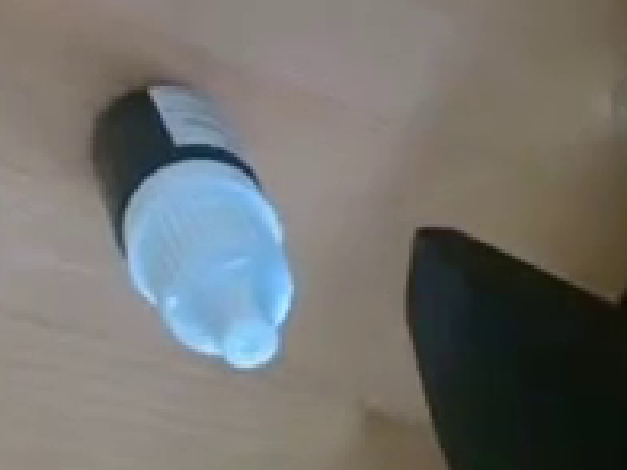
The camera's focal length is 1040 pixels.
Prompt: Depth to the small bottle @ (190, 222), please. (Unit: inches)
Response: The z-distance from the camera to the small bottle @ (190, 222) is 4.6 in.

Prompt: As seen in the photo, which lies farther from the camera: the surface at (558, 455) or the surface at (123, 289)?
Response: Of the surface at (558, 455) and the surface at (123, 289), the one with the larger depth is the surface at (123, 289).

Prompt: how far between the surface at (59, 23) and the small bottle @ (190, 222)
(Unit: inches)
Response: The vector from the surface at (59, 23) to the small bottle @ (190, 222) has a length of 1.4 in.

